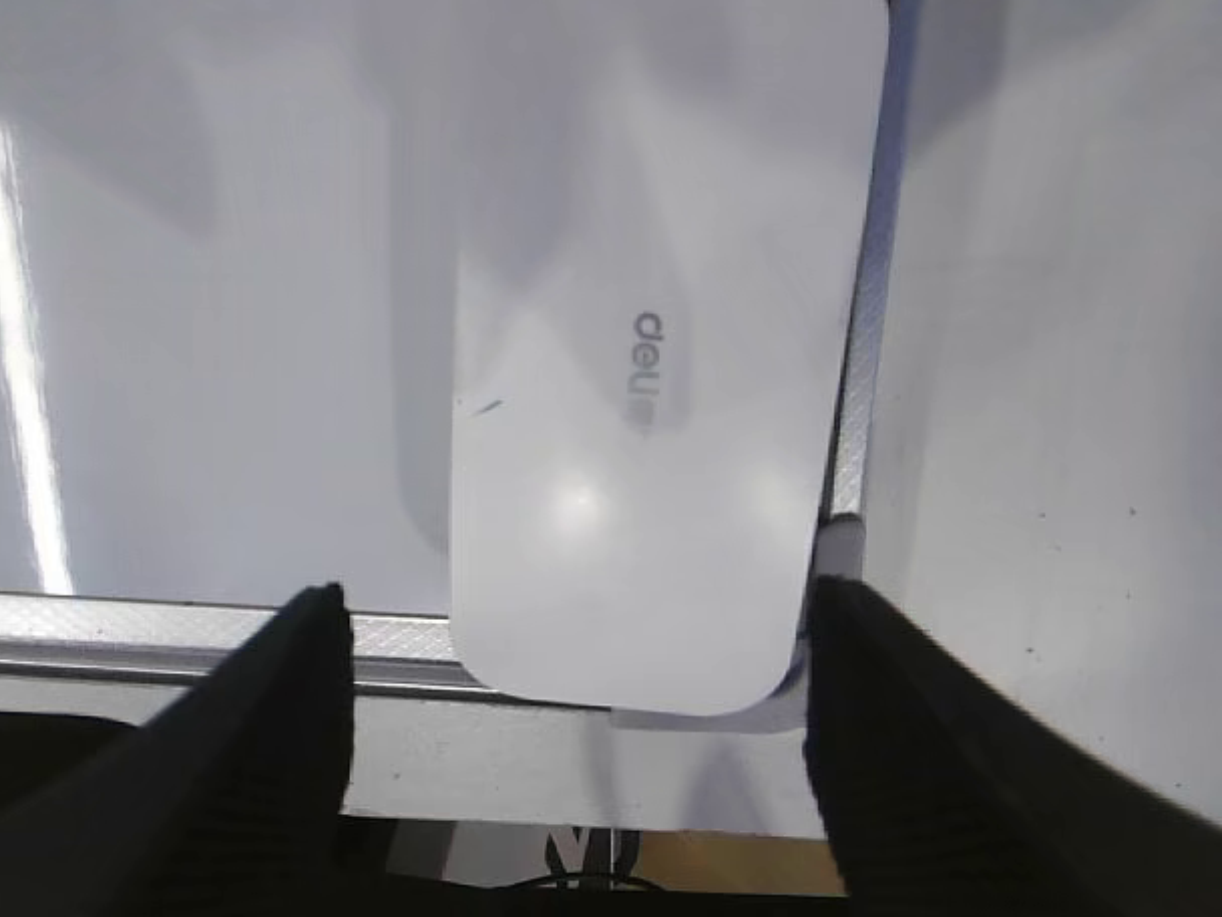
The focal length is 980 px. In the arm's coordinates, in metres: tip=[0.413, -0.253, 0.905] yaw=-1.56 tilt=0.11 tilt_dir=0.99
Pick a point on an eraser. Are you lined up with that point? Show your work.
Eraser: at (660, 377)
Spot straight below the gripper: (592, 494)
Gap right in the image ≈ 0.010 m
Gap up in the image ≈ 0.020 m
Image right, in the arm's axes = (cos(yaw), sin(yaw)) = (cos(-1.56), sin(-1.56)) = (0.011, -1.000)
Image up, in the arm's axes = (-sin(yaw), cos(yaw)) = (1.000, 0.011)
Move = gap right * image right + gap up * image up = 0.010 * (0.011, -1.000) + 0.020 * (1.000, 0.011) = (0.020, -0.010) m
Target = tip + move = (0.413, -0.253) + (0.020, -0.010) = (0.433, -0.263) m
Distance to move = sqrt(0.020^2 + (-0.010)^2) = 0.022 m
Lined up (within 0.02 m)? 0.022 >= 0.02, so no
